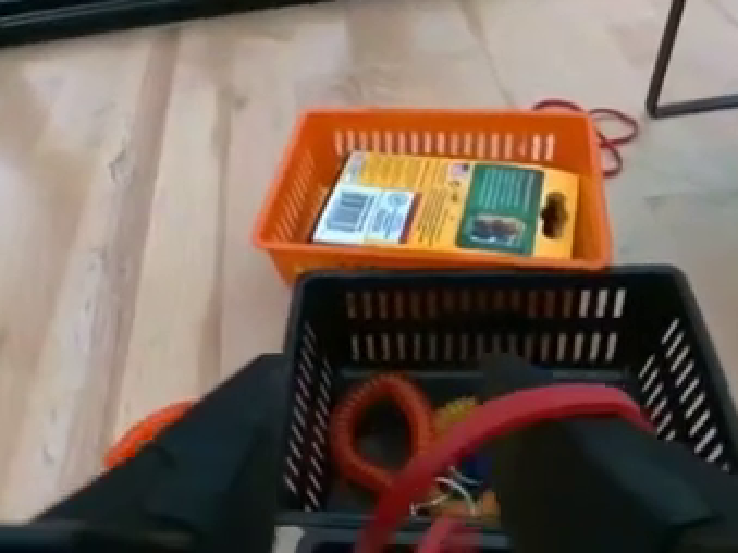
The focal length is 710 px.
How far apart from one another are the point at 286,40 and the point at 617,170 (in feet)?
0.96

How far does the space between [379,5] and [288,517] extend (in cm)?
49.1

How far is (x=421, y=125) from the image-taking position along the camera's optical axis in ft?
1.25

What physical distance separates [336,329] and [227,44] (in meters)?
0.36

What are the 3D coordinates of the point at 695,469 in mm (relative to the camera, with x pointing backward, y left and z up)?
(-72, -32, -19)

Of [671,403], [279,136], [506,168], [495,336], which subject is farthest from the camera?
[279,136]

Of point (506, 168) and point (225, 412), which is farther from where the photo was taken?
point (506, 168)

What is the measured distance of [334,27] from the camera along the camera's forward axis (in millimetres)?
582

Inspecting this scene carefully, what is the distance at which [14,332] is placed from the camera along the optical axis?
36.2 cm

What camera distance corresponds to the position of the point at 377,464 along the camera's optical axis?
11.35 inches

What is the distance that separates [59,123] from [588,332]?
40.8 centimetres

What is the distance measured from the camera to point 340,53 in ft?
1.80

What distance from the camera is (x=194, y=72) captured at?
1.784 ft

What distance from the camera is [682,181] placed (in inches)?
16.19

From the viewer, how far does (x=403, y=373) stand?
32.2cm

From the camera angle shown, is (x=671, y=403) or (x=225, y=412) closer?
(x=225, y=412)

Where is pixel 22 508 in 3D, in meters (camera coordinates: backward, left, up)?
(-0.289, 0.148, -0.099)

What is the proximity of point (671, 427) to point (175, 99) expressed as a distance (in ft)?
1.33

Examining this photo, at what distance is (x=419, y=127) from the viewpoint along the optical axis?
38.2 cm

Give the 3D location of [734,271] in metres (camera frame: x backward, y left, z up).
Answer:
(-0.361, -0.179, 0.003)

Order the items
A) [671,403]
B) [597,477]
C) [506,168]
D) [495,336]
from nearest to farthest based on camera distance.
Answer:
[597,477], [671,403], [495,336], [506,168]

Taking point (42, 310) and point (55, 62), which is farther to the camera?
point (55, 62)

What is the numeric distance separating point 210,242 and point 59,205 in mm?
114
